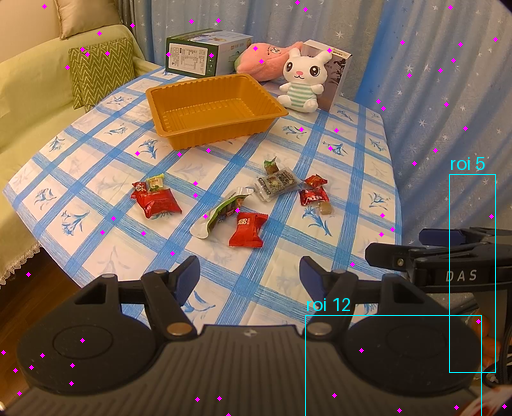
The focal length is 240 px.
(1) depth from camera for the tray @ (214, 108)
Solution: 56.9 cm
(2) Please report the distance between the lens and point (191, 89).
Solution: 53.6 cm
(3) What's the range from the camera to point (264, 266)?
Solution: 33.3 cm
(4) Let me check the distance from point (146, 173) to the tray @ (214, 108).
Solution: 26.0 cm
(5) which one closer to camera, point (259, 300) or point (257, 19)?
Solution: point (259, 300)
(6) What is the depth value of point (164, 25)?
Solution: 108.7 cm
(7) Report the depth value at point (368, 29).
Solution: 56.6 cm
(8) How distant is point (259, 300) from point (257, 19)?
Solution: 105.4 cm
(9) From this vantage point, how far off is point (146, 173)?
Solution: 41.4 cm
